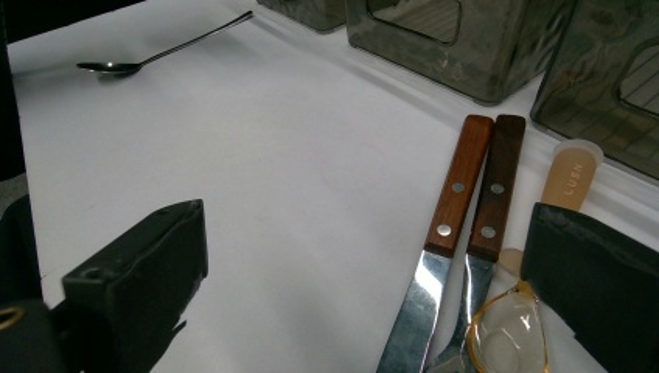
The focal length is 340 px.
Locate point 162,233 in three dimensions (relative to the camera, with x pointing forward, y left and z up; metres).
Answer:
(0.070, 0.035, -0.010)

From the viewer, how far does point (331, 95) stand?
0.818 ft

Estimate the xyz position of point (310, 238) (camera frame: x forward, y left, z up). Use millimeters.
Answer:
(169, 9, -26)

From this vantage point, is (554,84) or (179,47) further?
(179,47)

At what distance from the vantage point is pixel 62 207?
21.0 cm

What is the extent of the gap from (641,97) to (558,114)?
36mm

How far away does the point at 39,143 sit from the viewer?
26.3 cm

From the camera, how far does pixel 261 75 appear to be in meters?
0.286

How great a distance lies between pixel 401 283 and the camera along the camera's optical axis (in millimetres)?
146

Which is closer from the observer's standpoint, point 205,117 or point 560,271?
point 560,271

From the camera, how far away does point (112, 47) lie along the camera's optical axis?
0.377 m

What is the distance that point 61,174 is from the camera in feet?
0.763

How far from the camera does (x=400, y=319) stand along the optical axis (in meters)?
0.132

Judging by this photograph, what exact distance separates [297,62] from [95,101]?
0.183 m

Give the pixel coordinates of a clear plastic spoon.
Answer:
(510, 330)

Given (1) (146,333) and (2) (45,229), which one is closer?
(1) (146,333)

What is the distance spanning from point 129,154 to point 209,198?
3.40 inches

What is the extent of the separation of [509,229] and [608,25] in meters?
0.098
